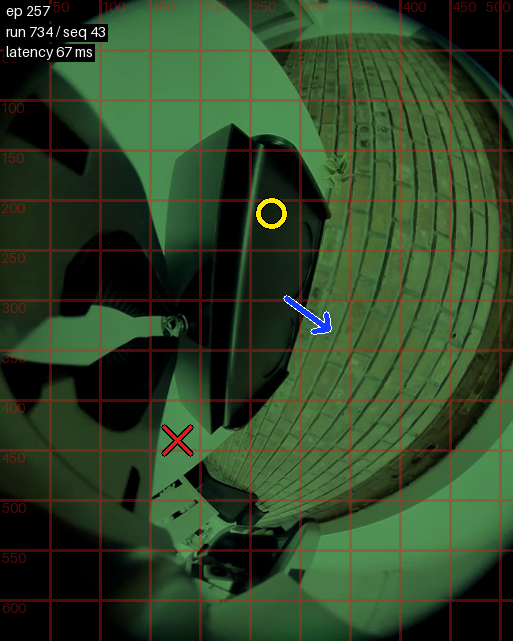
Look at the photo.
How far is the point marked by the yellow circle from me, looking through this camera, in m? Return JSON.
{"value_m": 0.084}
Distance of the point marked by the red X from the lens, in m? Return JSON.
{"value_m": 0.186}
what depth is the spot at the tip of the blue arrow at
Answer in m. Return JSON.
{"value_m": 0.393}
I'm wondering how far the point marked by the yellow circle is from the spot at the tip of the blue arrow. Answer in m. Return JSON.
{"value_m": 0.375}
